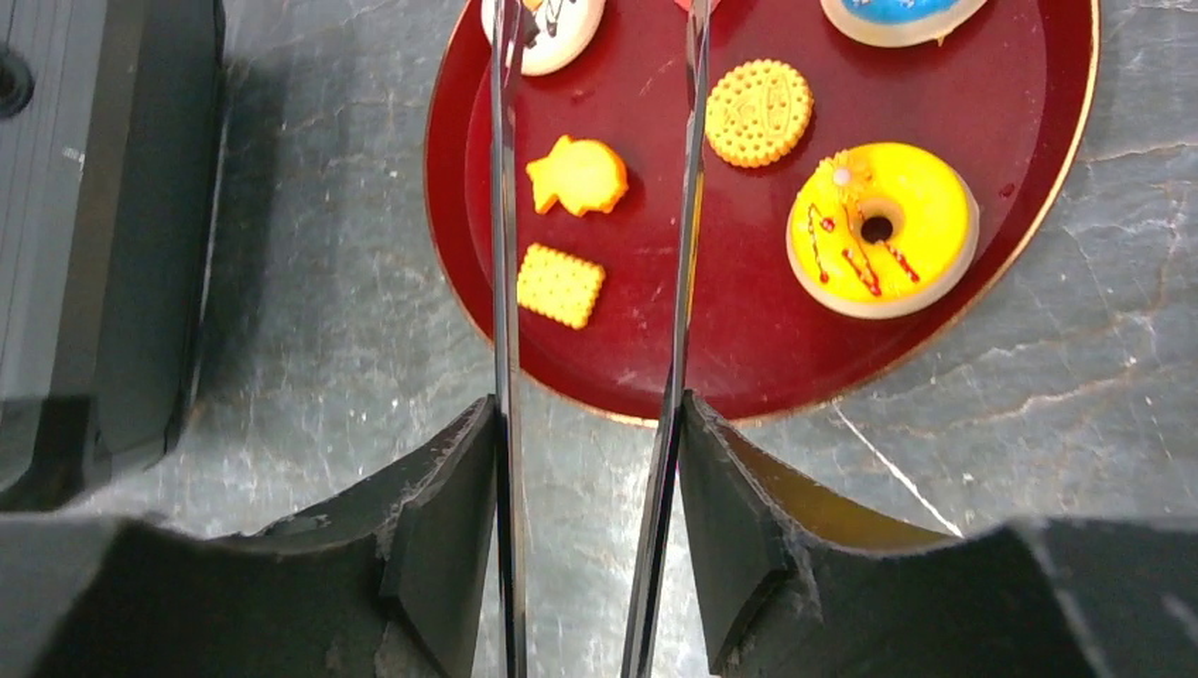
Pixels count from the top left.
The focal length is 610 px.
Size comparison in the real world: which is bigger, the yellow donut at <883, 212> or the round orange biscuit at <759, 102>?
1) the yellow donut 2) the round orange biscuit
1) the yellow donut
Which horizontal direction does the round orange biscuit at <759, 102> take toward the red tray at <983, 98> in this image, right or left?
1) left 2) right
2) right
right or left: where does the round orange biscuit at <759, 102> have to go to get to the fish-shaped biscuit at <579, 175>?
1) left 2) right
1) left
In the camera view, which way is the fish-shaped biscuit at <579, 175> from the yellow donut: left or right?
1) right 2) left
2) left
